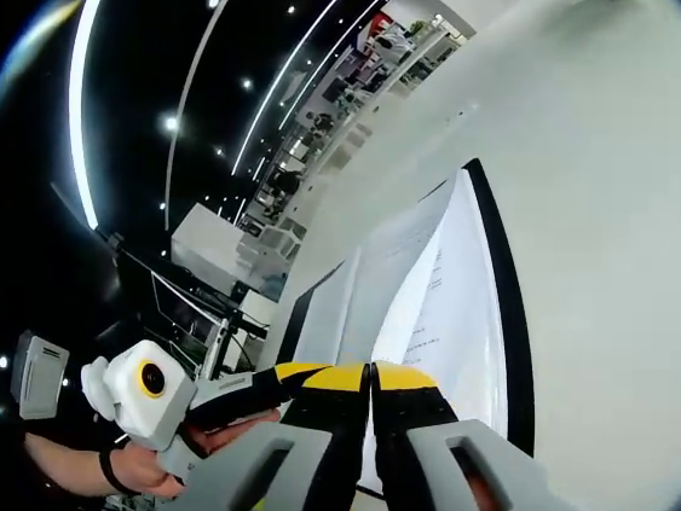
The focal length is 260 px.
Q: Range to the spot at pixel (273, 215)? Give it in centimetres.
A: Around 492.9 centimetres.
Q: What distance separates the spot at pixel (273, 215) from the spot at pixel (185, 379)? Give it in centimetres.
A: It comes to 499.2 centimetres.
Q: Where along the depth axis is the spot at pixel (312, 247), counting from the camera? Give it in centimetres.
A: 74.4 centimetres or so.
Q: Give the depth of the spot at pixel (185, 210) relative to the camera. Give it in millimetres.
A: I'd say 4317 millimetres.
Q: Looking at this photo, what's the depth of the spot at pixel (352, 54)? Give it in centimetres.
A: Somewhere near 375.5 centimetres.
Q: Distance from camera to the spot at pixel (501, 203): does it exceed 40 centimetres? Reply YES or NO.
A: NO
